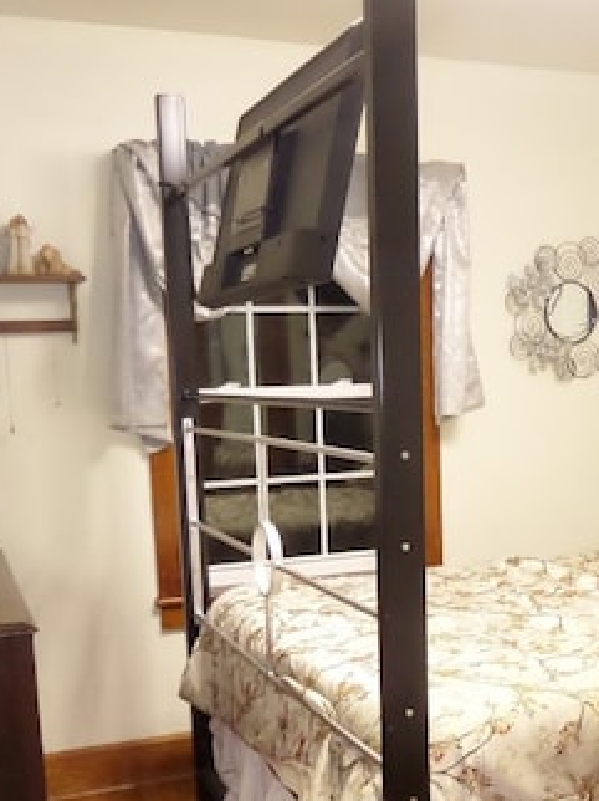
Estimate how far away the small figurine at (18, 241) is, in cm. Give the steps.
Endpoints: (19, 214), (18, 274)
Real size ≈ 16.2 cm
Size in the image = √((19 - 18)² + (274 - 214)²) = 60 px
Focal length ≈ 1130 px
Depth = focal length × real size / size in the image = 1130 × 16.2 / 60 = 305.1 cm
